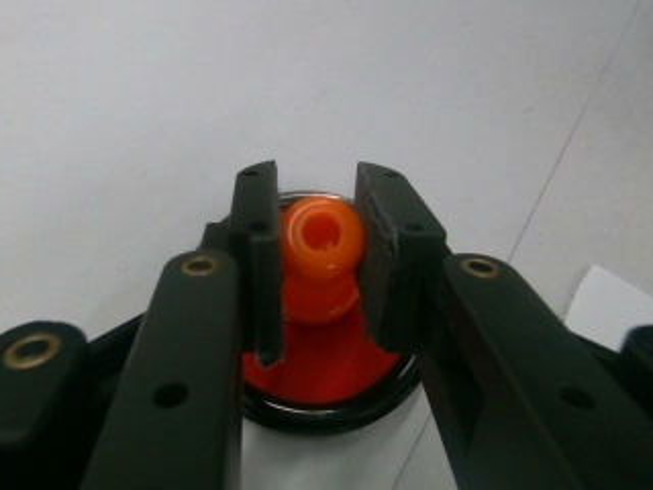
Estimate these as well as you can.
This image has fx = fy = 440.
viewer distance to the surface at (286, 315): 11 cm
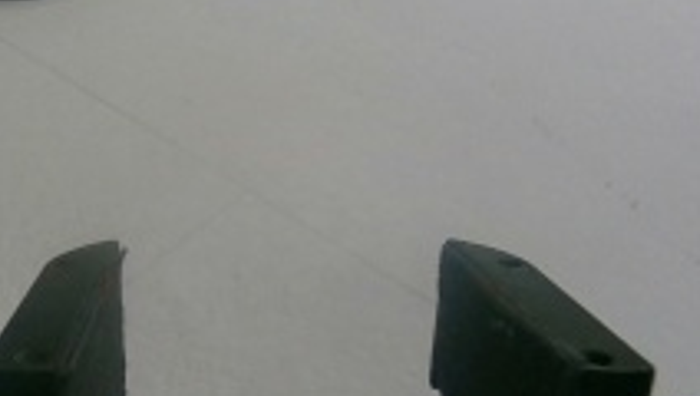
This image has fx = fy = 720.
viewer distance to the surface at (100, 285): 8 cm
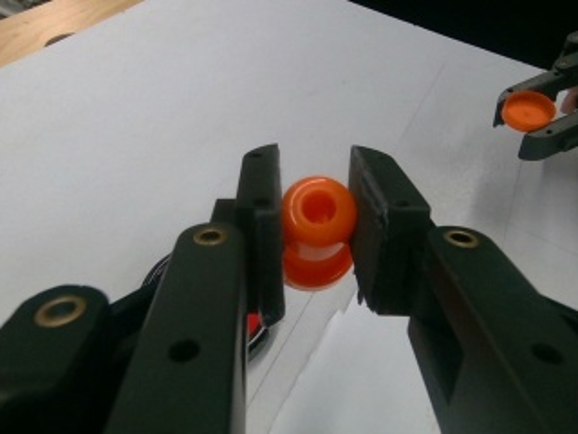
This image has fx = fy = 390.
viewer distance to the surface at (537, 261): 25 cm
